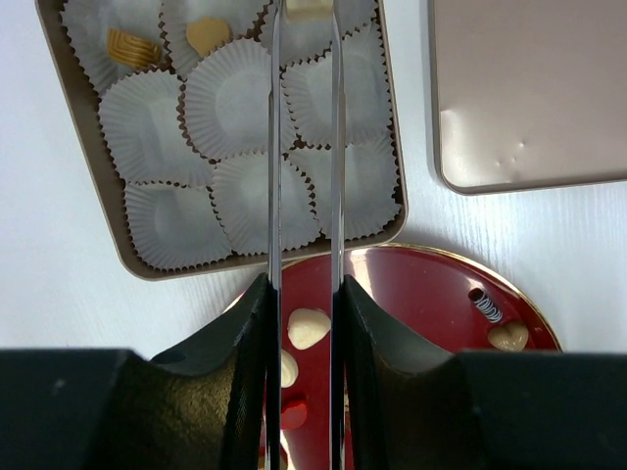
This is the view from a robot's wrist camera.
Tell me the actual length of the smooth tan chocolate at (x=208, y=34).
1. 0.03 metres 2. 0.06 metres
1. 0.03 metres
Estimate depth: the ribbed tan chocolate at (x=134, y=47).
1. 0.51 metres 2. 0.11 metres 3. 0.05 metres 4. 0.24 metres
4. 0.24 metres
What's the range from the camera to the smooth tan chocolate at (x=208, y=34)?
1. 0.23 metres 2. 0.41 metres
1. 0.23 metres
